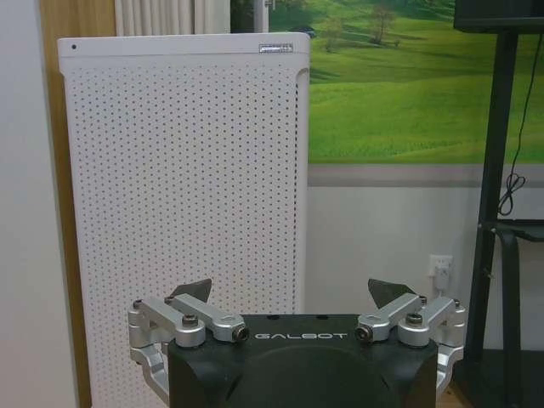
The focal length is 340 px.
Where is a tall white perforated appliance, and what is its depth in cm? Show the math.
Position in the image: (188, 125)
Endpoints: (76, 223), (304, 218)
Size in the image = sqrt((304 - 76)**2 + (223 - 218)**2) = 228 px
Physical size ~ 54.0 cm
Distance = focal length * physical size / size in the image = 340 * 54.0 / 228 = 80.5 cm
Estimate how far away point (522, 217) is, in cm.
120.3
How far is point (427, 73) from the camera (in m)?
1.155
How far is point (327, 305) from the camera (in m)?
1.326
